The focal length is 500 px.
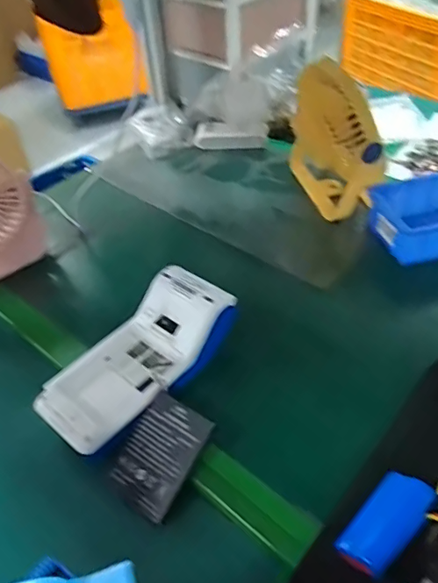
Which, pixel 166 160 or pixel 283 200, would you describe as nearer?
pixel 283 200

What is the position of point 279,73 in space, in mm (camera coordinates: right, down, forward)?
(101, -364, 826)

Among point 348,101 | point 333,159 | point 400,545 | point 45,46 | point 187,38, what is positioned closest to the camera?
point 400,545

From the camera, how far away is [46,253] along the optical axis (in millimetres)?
599

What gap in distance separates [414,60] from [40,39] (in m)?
1.738

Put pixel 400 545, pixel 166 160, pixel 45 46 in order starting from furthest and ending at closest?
pixel 45 46
pixel 166 160
pixel 400 545

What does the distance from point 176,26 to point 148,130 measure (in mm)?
187

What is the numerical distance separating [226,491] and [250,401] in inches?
7.62

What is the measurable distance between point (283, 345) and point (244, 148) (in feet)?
1.168

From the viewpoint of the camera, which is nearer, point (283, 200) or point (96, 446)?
point (96, 446)

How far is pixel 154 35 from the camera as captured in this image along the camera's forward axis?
2.661 ft

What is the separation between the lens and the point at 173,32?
843 mm

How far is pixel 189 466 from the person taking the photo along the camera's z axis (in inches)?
15.28

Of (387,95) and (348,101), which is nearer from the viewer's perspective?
(348,101)

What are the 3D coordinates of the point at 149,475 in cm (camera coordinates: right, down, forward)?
(-5.4, 14.4, 39.4)

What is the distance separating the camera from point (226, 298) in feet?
1.500

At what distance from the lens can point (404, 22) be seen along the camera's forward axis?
1.952 meters

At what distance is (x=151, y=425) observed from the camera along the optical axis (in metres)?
0.410

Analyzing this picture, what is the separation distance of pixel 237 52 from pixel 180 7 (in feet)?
0.415

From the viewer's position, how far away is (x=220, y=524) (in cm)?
38.5

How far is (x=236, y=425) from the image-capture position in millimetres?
573

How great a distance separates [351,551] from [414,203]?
1.385ft

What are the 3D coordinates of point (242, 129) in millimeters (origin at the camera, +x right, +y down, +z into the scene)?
(37, -252, 770)
